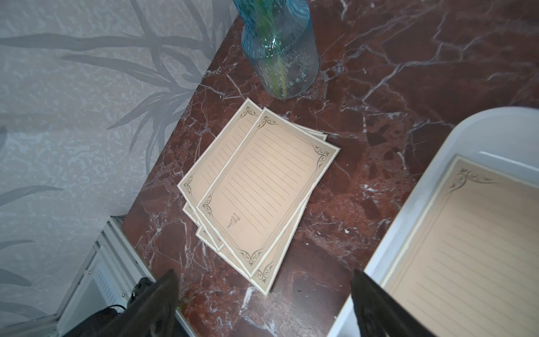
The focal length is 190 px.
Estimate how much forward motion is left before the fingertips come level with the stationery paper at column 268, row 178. 25.7 cm
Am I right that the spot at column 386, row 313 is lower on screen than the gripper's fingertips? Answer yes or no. Yes
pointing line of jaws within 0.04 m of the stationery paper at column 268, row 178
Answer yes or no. No
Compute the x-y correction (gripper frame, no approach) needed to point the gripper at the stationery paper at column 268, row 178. Right: 0.7 cm, then down: 9.0 cm
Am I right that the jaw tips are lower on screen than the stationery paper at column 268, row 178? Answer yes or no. Yes
